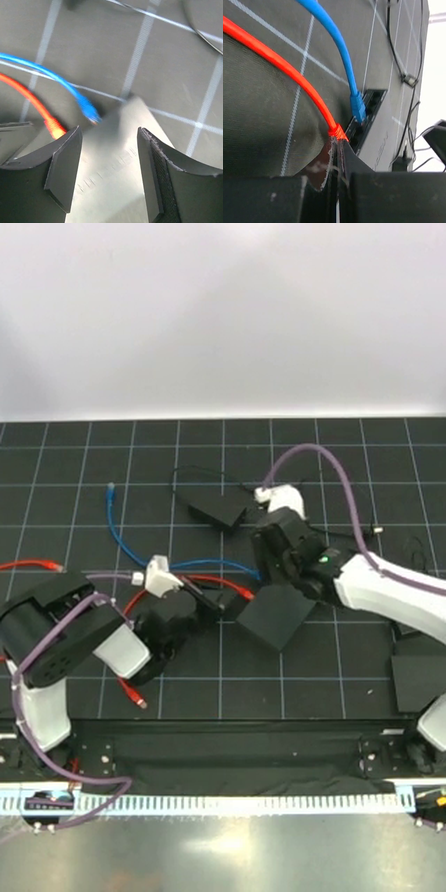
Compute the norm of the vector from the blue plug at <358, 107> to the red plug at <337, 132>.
38 millimetres.
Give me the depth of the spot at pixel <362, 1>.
222 millimetres.
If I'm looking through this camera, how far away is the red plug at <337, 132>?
167 millimetres.
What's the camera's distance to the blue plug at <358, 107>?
193 millimetres.
